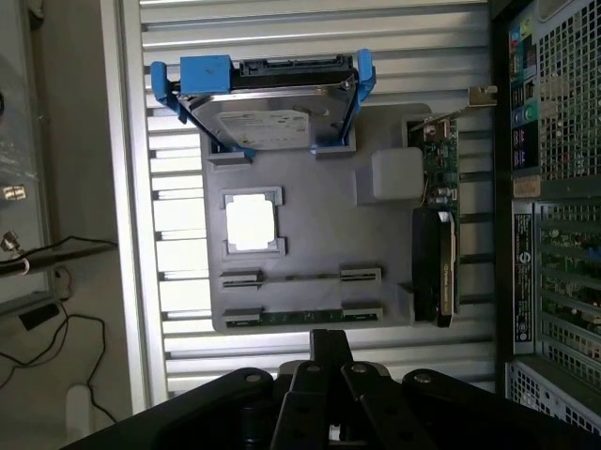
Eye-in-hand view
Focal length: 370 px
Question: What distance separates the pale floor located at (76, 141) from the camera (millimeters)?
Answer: 1193 millimeters

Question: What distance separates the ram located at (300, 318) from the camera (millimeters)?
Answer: 341 millimeters

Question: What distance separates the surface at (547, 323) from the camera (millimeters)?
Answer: 321 millimeters

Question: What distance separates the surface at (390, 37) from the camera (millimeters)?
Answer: 349 millimeters

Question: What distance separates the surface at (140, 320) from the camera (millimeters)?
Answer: 366 millimeters

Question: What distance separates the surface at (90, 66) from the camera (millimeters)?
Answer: 1187 millimeters

